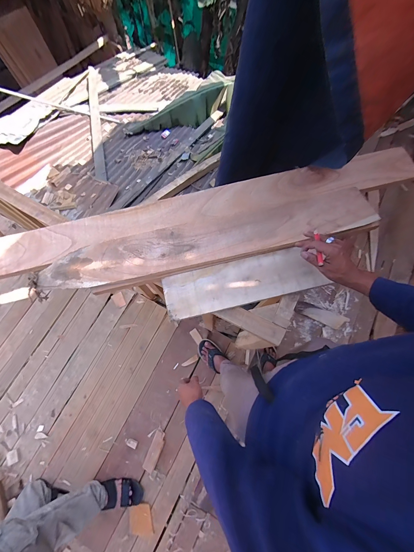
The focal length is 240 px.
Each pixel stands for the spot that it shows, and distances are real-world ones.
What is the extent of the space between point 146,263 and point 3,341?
4.439 ft

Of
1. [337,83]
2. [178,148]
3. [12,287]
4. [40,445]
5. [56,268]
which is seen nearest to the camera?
[337,83]

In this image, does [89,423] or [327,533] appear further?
[89,423]

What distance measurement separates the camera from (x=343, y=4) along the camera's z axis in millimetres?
289

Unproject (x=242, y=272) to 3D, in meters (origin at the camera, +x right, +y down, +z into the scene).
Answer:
(0.096, -0.009, 0.642)

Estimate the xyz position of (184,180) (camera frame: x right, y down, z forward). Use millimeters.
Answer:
(-208, -878, 2192)

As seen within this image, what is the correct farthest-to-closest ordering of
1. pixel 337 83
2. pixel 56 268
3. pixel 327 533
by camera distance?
pixel 56 268
pixel 337 83
pixel 327 533

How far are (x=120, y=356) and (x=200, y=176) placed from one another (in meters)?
1.752

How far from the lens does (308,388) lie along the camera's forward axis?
32.1 centimetres

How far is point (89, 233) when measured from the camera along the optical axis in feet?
2.258

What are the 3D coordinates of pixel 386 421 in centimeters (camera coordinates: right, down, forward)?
(14.1, 11.5, 18.9)

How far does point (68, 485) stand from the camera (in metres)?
1.173

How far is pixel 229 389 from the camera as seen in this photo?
2.327ft

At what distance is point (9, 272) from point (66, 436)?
1017 mm

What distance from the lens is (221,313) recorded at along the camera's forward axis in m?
0.640

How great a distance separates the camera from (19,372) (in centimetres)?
131.4

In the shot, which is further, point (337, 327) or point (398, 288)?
point (337, 327)

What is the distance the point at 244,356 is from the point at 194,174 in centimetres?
170.5

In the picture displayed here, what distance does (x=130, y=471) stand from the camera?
117.4cm

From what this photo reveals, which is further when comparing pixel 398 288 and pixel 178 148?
pixel 178 148

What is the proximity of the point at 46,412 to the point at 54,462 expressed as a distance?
0.238m

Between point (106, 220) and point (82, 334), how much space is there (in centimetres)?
94.7

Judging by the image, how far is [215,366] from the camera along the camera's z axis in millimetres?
1278
